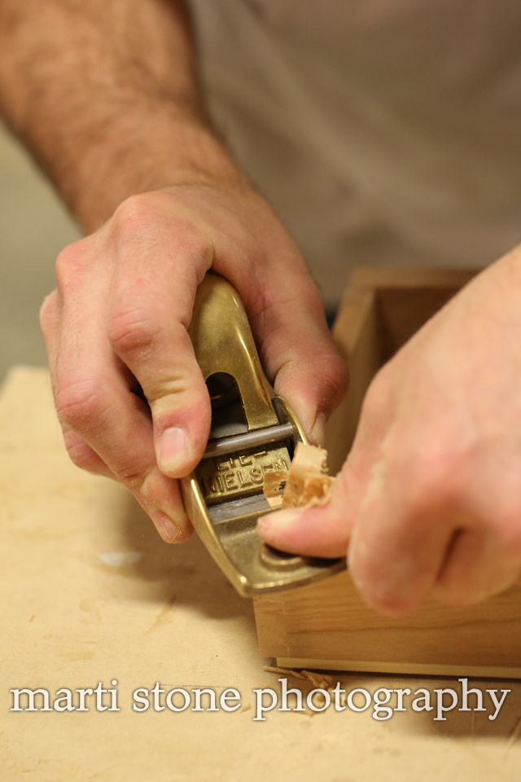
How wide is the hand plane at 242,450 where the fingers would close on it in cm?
Width-wise, the hand plane at 242,450 comes in at 4.2 cm.
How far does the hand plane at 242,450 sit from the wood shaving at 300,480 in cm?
Between the wood shaving at 300,480 and the hand plane at 242,450, the distance is 3.4 cm.
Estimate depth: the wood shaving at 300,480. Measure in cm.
In this image, the depth of the wood shaving at 300,480 is roughly 33.8 cm.
